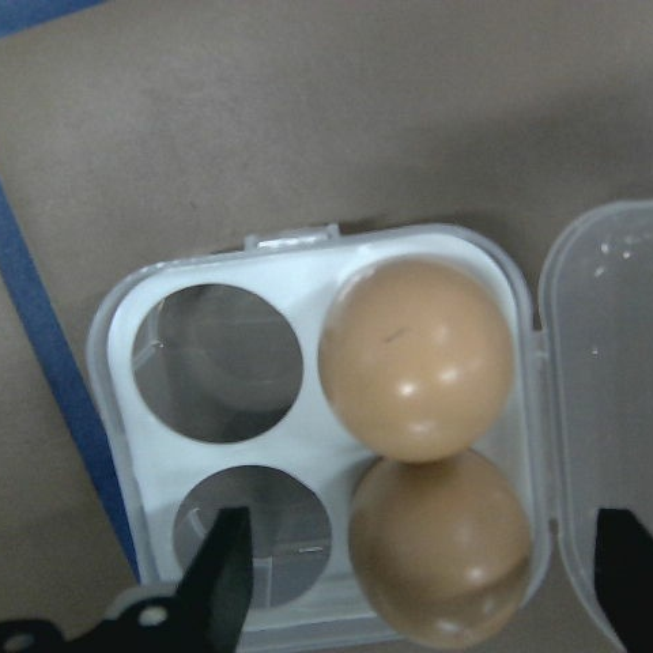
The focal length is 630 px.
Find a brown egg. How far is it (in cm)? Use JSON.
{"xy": [438, 529], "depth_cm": 13.1}
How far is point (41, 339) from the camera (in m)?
0.181
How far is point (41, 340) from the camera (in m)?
0.181
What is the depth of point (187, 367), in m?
0.179
